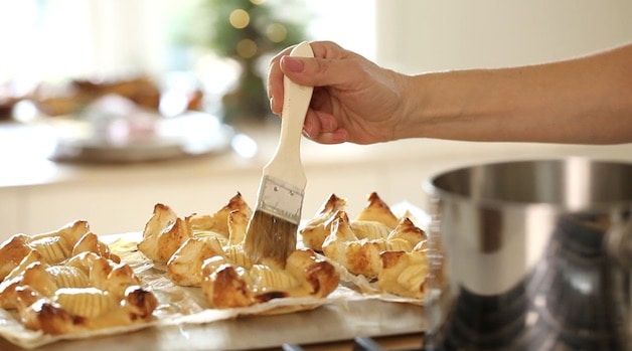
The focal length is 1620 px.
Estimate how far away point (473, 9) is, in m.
3.08
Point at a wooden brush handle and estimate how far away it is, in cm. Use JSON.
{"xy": [292, 128], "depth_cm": 142.6}
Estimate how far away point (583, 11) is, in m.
2.84
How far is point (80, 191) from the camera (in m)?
2.60
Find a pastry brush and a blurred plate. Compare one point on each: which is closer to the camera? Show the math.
Pastry brush: pixel (282, 179), depth ≈ 140.0 cm
Blurred plate: pixel (147, 146), depth ≈ 264.5 cm
Comparison: 140.0 < 264.5
Closer to the camera: pastry brush
